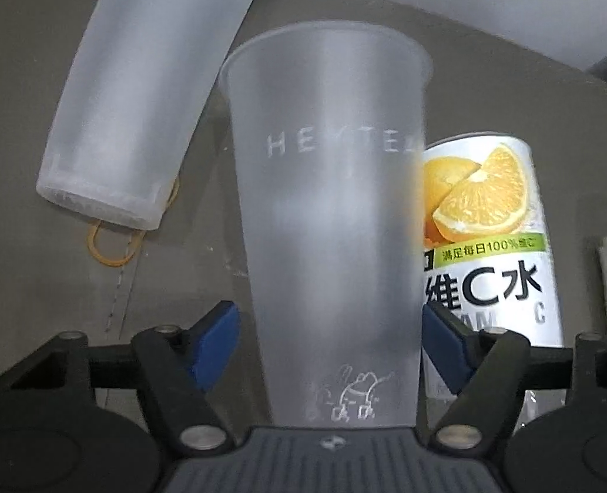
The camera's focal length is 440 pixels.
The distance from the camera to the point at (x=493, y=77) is 24 centimeters.
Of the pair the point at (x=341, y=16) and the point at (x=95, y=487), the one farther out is the point at (x=341, y=16).
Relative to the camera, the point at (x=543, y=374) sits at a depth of 9 centimeters.
